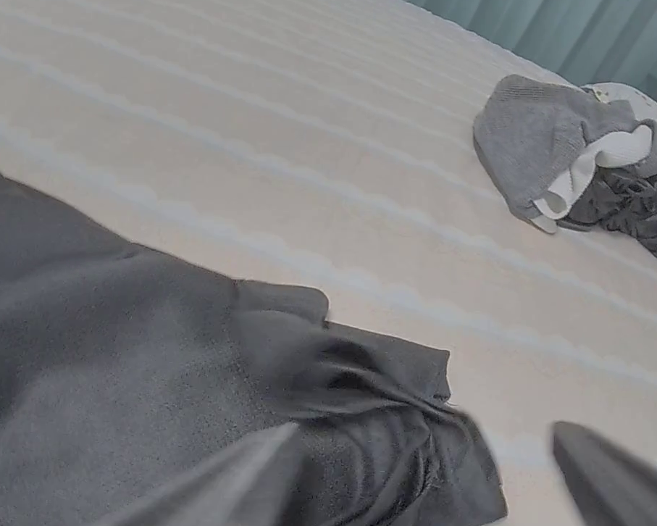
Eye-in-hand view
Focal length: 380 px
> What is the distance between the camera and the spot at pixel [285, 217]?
approx. 0.236m
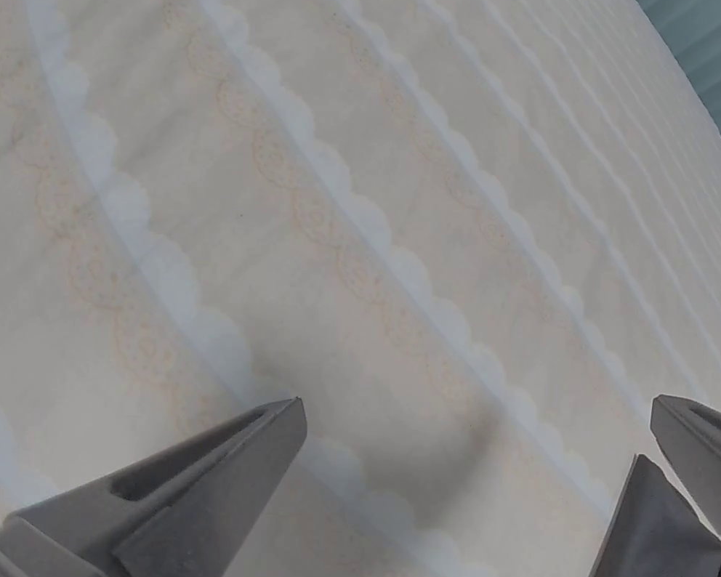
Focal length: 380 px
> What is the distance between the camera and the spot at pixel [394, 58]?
approx. 0.189m
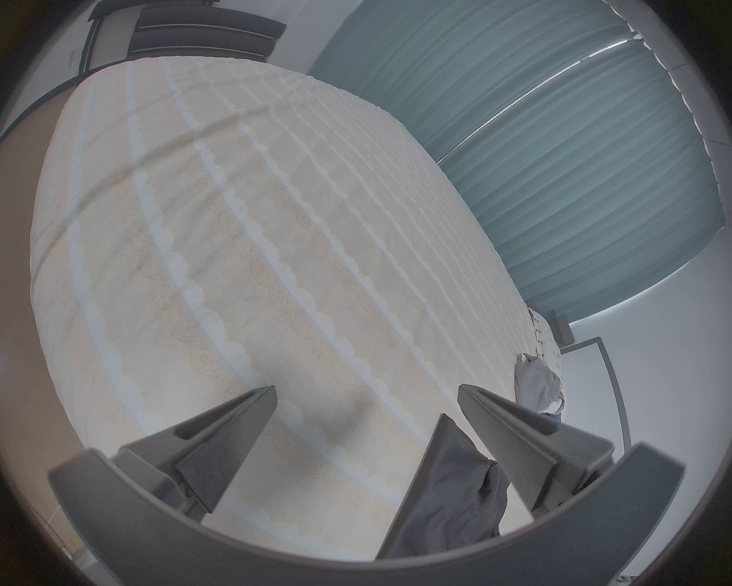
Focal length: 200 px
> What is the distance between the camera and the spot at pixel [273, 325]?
approx. 0.149m
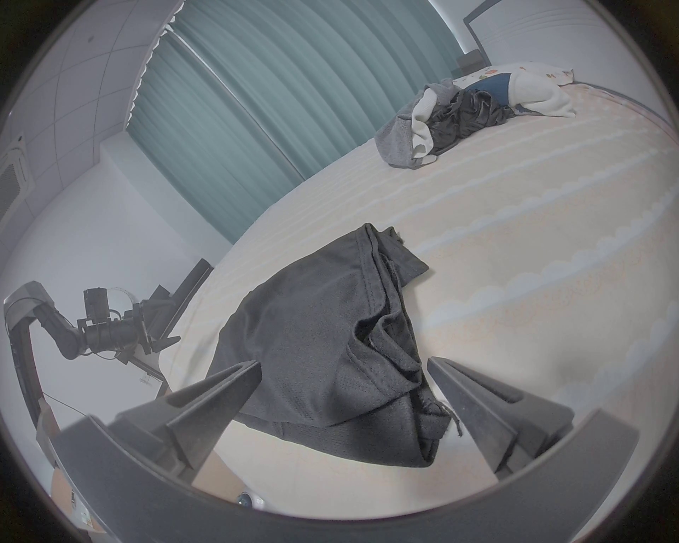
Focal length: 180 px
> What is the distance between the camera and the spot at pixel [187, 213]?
approx. 2.008m
